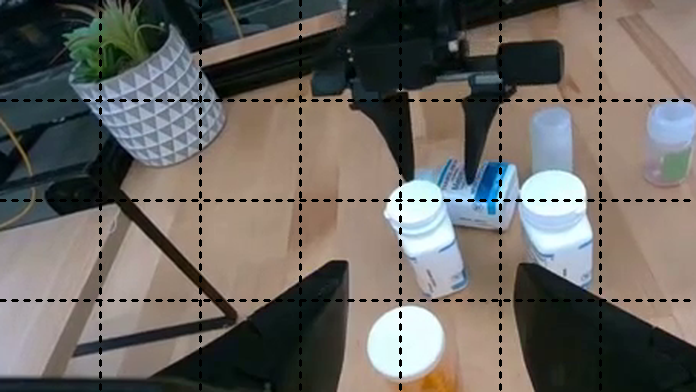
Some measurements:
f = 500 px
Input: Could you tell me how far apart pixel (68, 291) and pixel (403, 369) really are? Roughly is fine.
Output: 19 cm.
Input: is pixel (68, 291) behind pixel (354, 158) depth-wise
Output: No.
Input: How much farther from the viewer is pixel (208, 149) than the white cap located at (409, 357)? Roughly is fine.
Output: 36 cm.
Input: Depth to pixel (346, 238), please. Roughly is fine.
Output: 45 cm.
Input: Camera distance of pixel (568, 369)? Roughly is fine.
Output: 8 cm.
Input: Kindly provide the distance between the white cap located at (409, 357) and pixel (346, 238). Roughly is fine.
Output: 19 cm.
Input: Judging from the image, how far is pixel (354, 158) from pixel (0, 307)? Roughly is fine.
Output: 33 cm.
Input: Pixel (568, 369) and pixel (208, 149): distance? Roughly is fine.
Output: 61 cm.
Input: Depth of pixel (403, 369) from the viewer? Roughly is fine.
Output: 27 cm.
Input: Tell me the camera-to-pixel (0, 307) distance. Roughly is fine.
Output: 29 cm.
